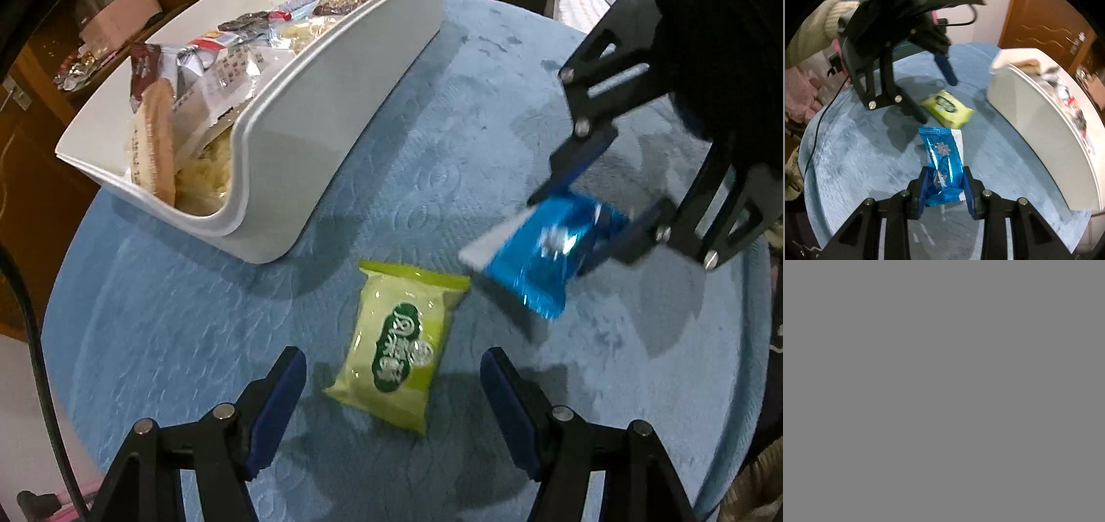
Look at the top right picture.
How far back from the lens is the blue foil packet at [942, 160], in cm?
about 11.4 centimeters

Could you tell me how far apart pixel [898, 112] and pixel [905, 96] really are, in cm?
about 6.3 centimeters

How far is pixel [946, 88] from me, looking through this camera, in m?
about 0.190 meters

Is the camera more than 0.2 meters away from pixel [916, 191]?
no

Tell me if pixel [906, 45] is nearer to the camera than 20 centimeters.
no

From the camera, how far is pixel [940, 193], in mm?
about 103 millimeters

